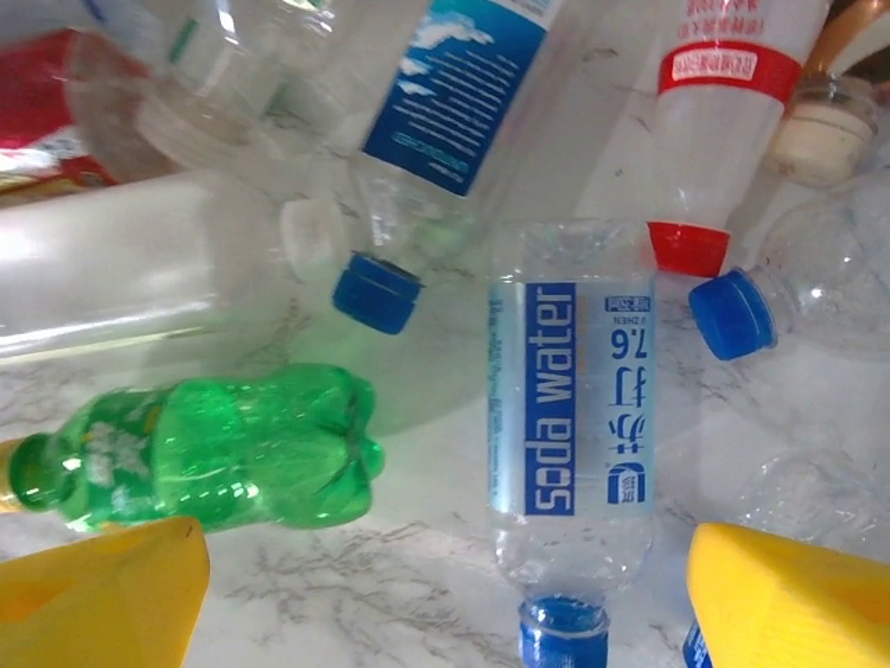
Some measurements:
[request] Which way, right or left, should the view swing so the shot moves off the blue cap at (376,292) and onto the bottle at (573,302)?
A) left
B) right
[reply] B)
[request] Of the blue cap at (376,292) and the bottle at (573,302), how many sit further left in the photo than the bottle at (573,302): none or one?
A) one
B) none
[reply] A)
